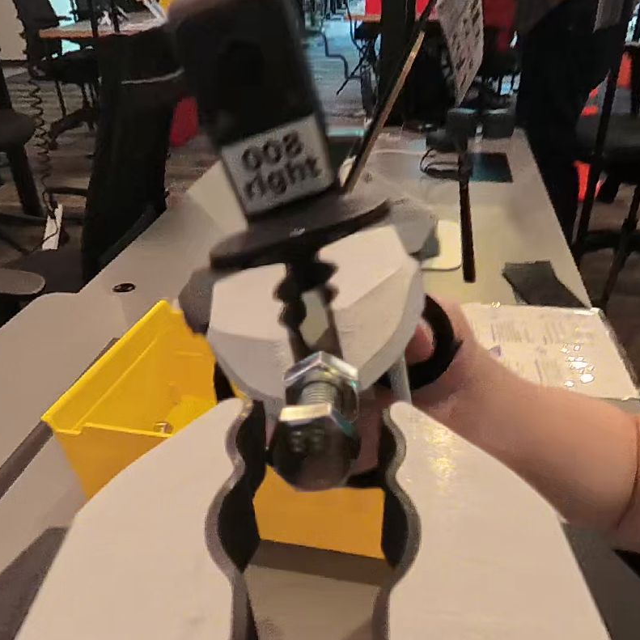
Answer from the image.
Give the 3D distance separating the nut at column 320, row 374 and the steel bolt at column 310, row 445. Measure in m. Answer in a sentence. The nut at column 320, row 374 and the steel bolt at column 310, row 445 sit about 0.020 m from each other.
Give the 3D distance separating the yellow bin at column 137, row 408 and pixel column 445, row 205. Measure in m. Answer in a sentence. The yellow bin at column 137, row 408 and pixel column 445, row 205 sit about 0.914 m from each other.
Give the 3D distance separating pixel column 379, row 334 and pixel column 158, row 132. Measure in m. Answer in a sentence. Pixel column 379, row 334 and pixel column 158, row 132 sit about 1.436 m from each other.
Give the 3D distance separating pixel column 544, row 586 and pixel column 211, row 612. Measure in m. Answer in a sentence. Pixel column 544, row 586 and pixel column 211, row 612 sit about 0.042 m from each other.
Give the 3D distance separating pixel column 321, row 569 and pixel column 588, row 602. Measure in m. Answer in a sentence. Pixel column 321, row 569 and pixel column 588, row 602 sit about 0.421 m from each other.
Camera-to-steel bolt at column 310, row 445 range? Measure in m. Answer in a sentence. From where the picture was taken, the steel bolt at column 310, row 445 is about 0.126 m away.
